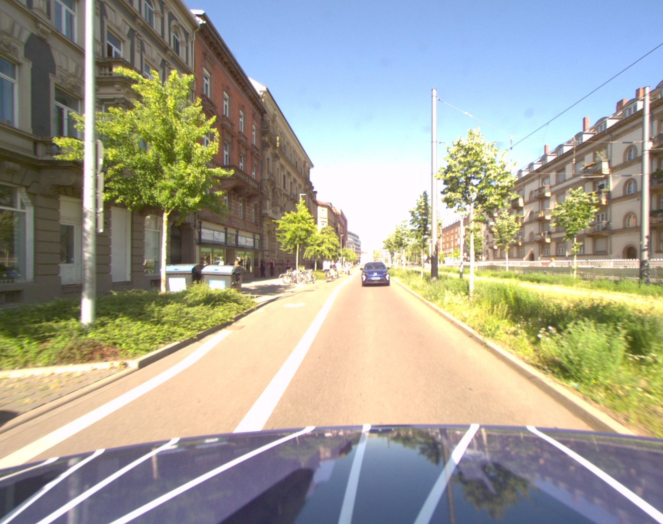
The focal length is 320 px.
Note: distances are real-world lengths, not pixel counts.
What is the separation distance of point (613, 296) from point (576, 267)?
6.24 metres

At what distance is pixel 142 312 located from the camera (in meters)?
7.29

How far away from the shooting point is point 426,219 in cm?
1944

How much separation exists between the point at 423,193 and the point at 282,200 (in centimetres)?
2451

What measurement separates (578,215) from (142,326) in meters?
23.6

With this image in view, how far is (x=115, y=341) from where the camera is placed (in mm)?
5974

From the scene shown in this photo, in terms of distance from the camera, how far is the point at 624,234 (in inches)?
1094

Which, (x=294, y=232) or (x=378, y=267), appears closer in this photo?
(x=378, y=267)

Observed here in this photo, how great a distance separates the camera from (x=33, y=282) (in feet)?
38.9

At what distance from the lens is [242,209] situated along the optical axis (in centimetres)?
2933

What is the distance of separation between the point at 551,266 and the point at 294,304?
2438 centimetres

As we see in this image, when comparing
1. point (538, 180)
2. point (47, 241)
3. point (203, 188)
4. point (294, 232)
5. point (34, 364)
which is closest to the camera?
point (34, 364)

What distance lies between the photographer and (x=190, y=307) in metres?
8.95

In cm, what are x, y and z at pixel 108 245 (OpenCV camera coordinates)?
(-925, -69, 1473)

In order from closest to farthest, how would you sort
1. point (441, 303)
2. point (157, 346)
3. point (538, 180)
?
point (157, 346)
point (441, 303)
point (538, 180)

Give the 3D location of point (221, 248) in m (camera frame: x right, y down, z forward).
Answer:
(-7.83, -1.00, 24.58)

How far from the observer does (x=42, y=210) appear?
475 inches

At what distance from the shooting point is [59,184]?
11.8 metres

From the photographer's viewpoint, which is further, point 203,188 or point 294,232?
point 294,232

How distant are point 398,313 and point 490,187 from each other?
16.4 ft

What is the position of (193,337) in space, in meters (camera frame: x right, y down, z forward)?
(-2.85, 1.61, 7.14)

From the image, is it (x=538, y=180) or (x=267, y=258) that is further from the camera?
(x=538, y=180)

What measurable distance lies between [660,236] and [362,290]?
27.2 meters
